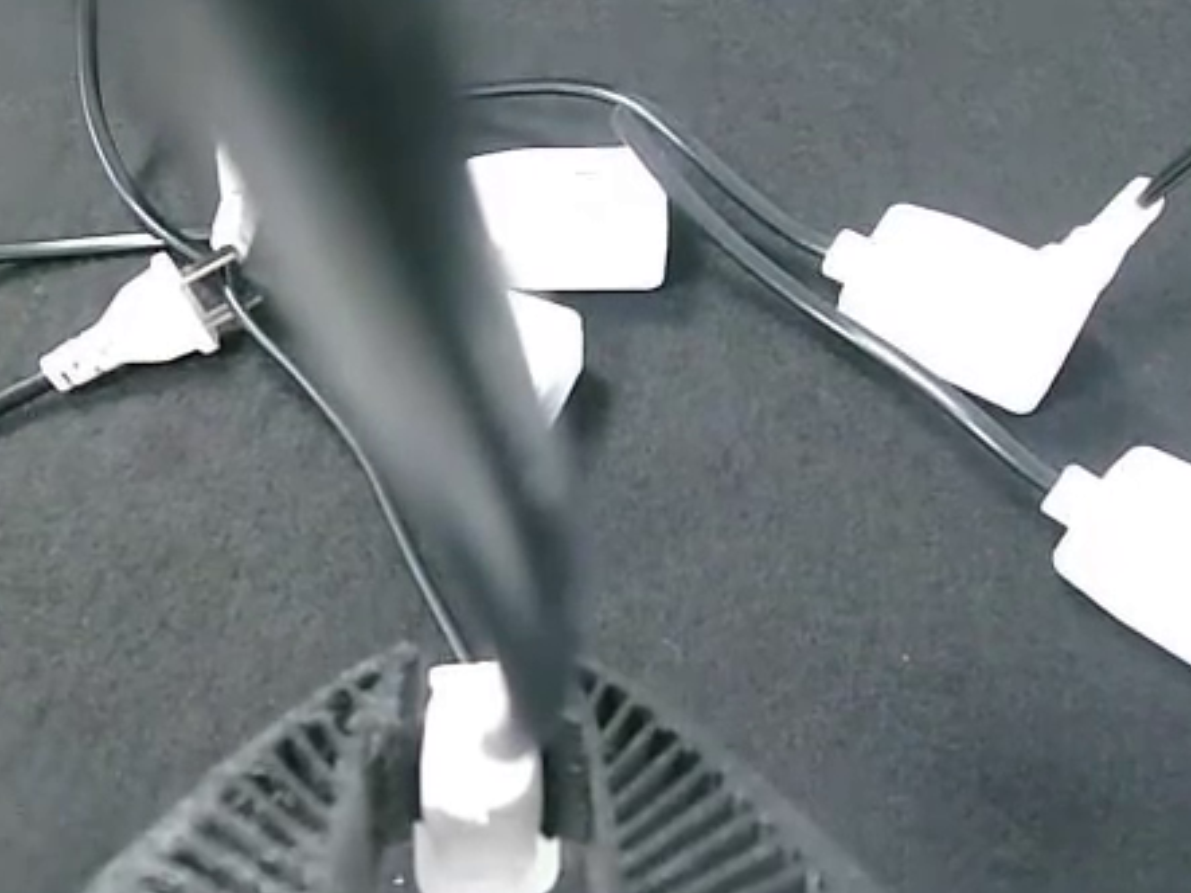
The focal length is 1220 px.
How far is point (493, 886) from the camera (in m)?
0.12
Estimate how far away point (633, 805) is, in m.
0.11
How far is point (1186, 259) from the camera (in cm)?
27.5
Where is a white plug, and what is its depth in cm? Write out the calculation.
Pixel: (474, 829)
Edge pixels: (420, 785), (541, 785)
Span in the image = 541 − 420 = 121 px
True span ≈ 1.2 cm
Depth = focal length × true span / span in the image = 1220 × 1.2 / 121 = 12.1 cm
